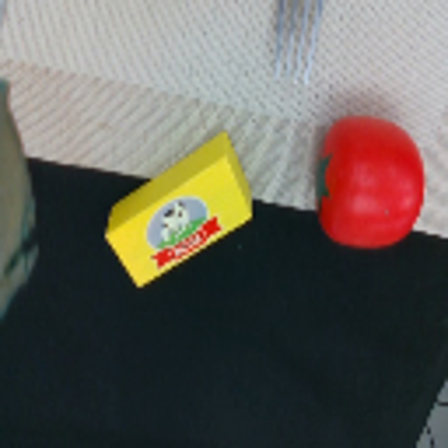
Operator: Give me the width of the tomato, please. Measure in centimeters.
Robot: roughly 5.1 cm
Operator: So how long's the yellow block (centimeters)?
Robot: roughly 8.2 cm
Operator: How far do you reckon the yellow block at (204,197) is from the tomato at (372,176) (centimeters)?
Robot: roughly 9.1 cm
